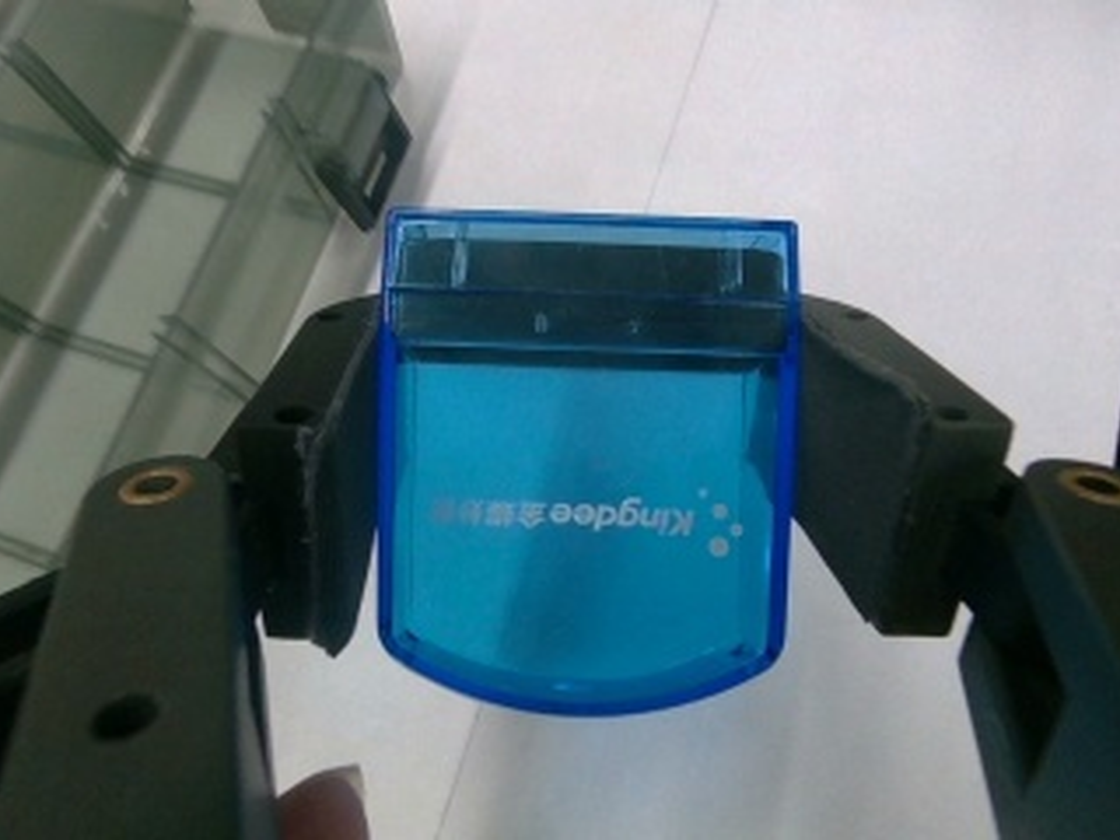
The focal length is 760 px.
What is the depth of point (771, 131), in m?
0.186
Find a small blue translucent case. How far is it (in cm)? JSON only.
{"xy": [589, 334], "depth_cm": 8.4}
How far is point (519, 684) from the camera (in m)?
0.081
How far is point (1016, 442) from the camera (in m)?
0.159
